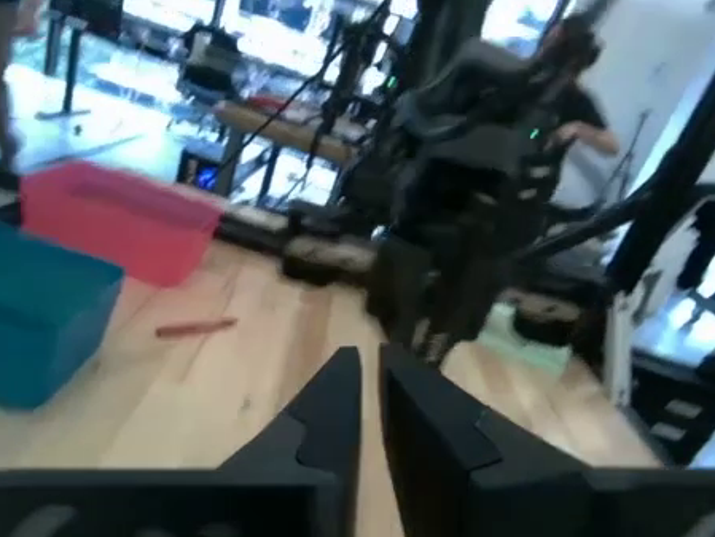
As far as I can tell, point <53, 125> is 3325 mm from the camera.
Point <72, 82> lies at roughly 3600 mm from the camera.
Of point <161, 330> and point <682, 148>, the more distant from the viewpoint is point <682, 148>.
Between point <276, 123> and point <171, 249>, the one that lies farther from the camera is point <276, 123>.
Measured from the camera, point <324, 359> is 511 mm away.
The 3D distance between point <161, 330> and point <171, 249> comes to 101 mm.
Point <72, 82> lies at a distance from point <324, 359> of about 3974 mm.
